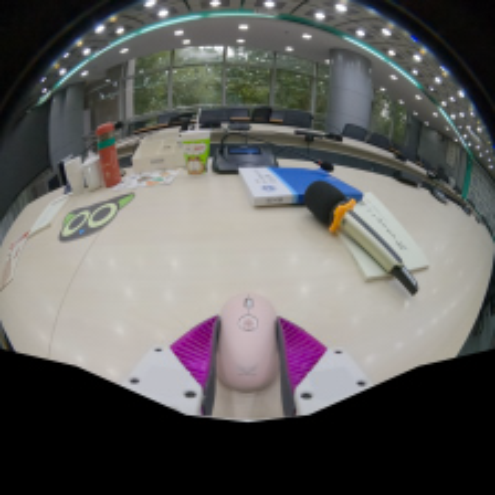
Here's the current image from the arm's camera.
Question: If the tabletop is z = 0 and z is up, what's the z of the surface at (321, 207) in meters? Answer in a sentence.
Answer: It's 0.044 metres up.

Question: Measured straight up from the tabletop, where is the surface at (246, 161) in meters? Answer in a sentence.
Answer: Its height is 0.033 metres.

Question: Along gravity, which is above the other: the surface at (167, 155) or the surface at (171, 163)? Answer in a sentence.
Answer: It's the surface at (167, 155).

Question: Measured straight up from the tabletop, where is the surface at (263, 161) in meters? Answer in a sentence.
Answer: Its height is 0.033 metres.

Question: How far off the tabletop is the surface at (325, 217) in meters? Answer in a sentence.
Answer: Its height is 0.029 metres.

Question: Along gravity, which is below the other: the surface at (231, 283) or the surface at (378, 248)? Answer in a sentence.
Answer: It's the surface at (231, 283).

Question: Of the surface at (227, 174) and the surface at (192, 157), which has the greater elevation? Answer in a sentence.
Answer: The surface at (192, 157) is higher.

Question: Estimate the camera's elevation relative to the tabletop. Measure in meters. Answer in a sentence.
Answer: It's 0.194 metres up.

